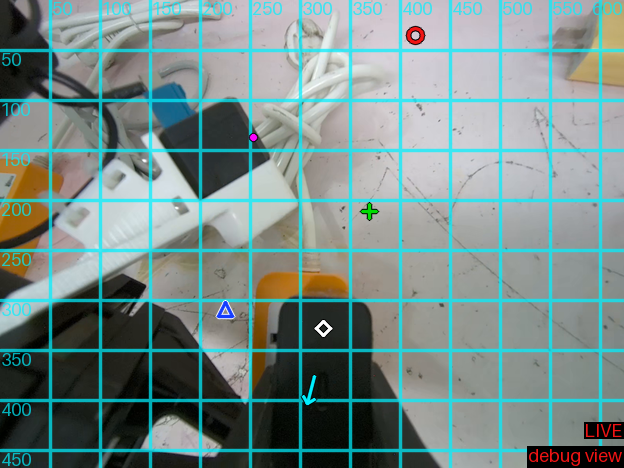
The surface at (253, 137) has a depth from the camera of 9.7 centimeters.
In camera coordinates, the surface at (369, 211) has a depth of 19.0 centimeters.
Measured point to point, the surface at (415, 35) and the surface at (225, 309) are 26.0 centimeters apart.
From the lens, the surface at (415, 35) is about 21.8 centimeters away.
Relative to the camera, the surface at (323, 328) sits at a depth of 8.0 centimeters.
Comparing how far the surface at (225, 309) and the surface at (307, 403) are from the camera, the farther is the surface at (225, 309).
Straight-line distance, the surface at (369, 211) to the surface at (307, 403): 13.6 centimeters.
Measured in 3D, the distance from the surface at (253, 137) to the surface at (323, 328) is 6.7 centimeters.
